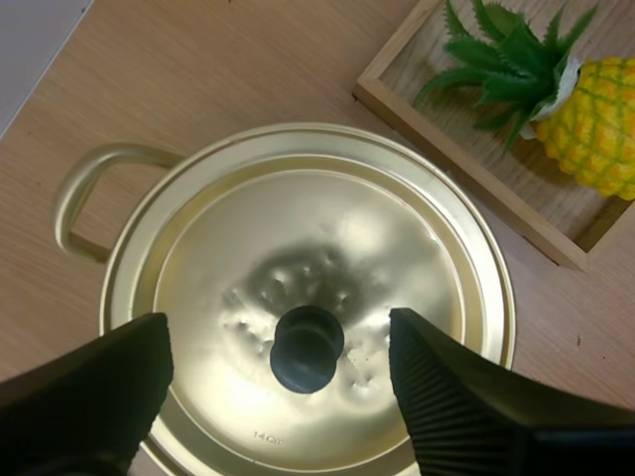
**Question:** Trimming the picture from its right side, which would disappear sooner: the lid or the pineapple?
**Answer:** The pineapple.

**Question:** In the horizontal range covered by the lid and the pineapple, is the pineapple at the right or left end?
**Answer:** Right.

**Question:** Which is safer from a crop that removes the bottom part of the photo, the lid or the black knob?
**Answer:** The lid.

